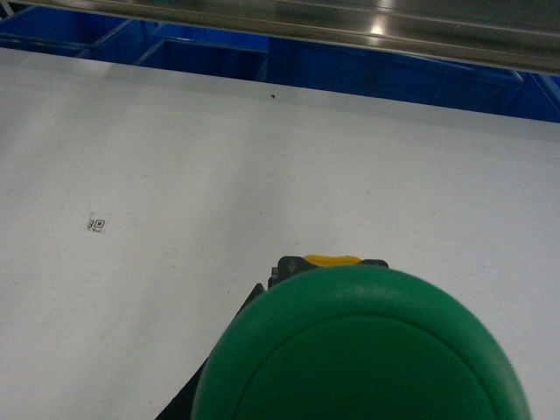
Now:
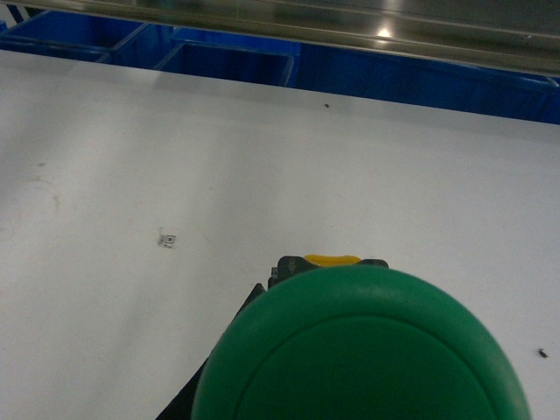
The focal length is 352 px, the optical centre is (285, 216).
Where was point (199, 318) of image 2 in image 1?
[117, 297]
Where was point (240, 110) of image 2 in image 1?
[186, 102]
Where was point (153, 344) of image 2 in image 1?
[69, 321]
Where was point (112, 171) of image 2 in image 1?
[52, 160]
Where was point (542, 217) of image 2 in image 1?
[472, 205]
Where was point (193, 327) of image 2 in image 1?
[110, 306]
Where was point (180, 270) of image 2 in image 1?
[105, 253]
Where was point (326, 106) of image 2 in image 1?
[271, 97]
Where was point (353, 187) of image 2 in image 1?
[287, 175]
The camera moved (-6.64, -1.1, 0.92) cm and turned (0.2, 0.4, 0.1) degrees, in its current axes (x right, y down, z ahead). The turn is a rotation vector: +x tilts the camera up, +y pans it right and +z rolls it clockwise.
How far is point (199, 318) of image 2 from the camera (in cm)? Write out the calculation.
In image 1: (117, 297)
Lens distortion: small
With the camera's turn undone = (117, 297) rotated by (-0.2, -0.4, -0.1) degrees = (114, 299)
Disparity in x = 114 - 199 = -85 px
Pixels from centre = 114 - 285 = -171 px
Depth = (focal length * move right - pixels from centre * move ahead) / disparity = (352 * (-6.64) - (-171) * 0.92) / (-85) = (-2337.28 - (-157.32)) / (-85) = -2179.96 / (-85) = 25.6 cm
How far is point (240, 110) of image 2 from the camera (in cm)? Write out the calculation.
In image 1: (186, 102)
Lens distortion: small
With the camera's turn undone = (186, 102) rotated by (-0.2, -0.4, -0.1) degrees = (183, 103)
Disparity in x = 183 - 240 = -57 px
Pixels from centre = 183 - 285 = -102 px
Depth = (focal length * move right - pixels from centre * move ahead) / disparity = (352 * (-6.64) - (-102) * 0.92) / (-57) = (-2337.28 - (-93.84)) / (-57) = -2243.44 / (-57) = 39.4 cm
